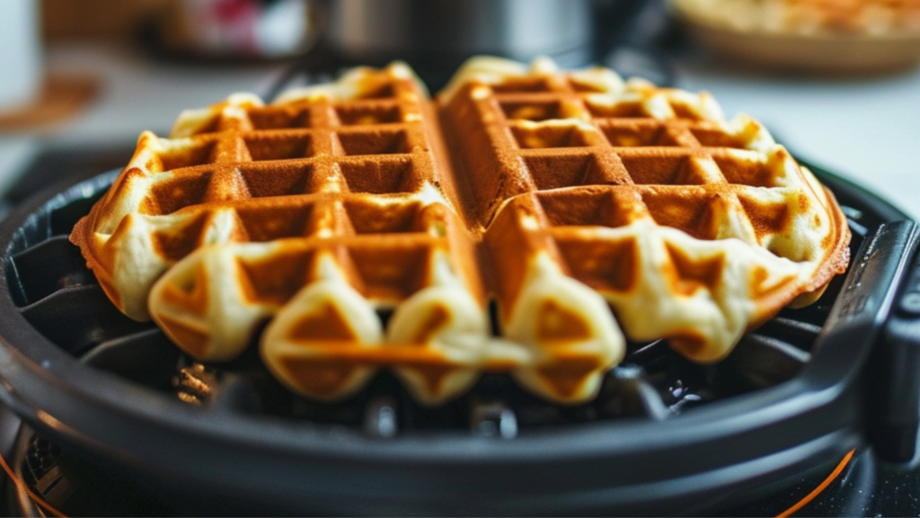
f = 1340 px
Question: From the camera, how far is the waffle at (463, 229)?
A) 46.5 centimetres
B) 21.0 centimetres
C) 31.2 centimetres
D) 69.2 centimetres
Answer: C

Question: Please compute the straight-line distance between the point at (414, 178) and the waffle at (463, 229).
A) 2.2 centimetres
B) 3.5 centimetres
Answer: A

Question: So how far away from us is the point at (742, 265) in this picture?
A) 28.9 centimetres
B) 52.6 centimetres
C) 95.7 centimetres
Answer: A

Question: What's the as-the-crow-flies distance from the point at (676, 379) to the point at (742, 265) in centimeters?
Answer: 3.1 centimetres.

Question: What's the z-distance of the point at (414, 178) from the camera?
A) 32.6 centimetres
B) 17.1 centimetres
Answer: A

